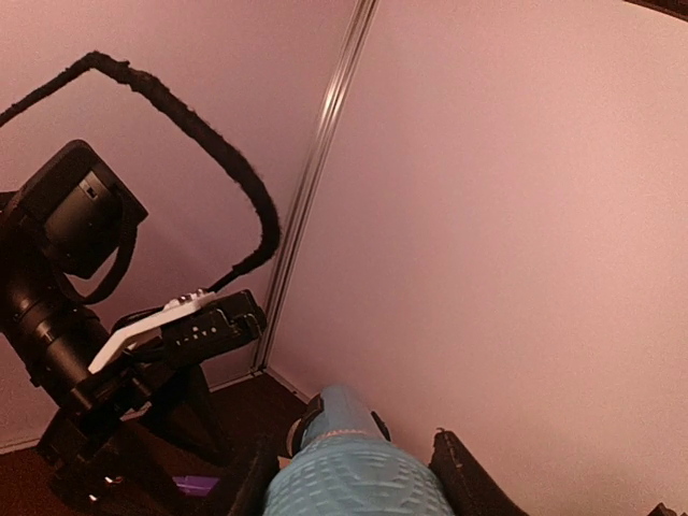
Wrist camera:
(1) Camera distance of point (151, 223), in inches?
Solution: approx. 19.5 in
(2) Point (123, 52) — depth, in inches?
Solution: approx. 13.8 in
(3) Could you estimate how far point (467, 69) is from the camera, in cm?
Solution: approx. 55.3 cm
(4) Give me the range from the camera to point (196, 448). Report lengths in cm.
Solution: approx. 21.6 cm
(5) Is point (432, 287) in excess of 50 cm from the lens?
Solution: yes
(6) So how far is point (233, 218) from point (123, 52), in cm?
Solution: approx. 34.7 cm
